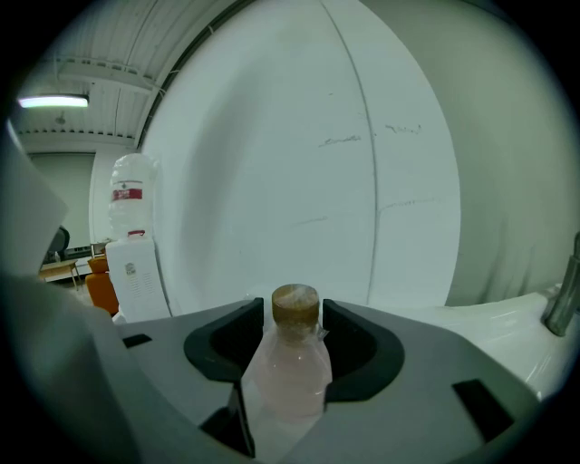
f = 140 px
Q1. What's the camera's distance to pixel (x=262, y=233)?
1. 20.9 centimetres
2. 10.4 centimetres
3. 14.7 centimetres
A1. 1

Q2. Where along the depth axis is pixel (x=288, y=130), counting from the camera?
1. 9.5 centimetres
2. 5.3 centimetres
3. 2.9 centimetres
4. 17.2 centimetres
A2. 4

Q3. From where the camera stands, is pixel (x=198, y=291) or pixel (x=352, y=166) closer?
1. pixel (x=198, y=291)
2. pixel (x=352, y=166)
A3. 2

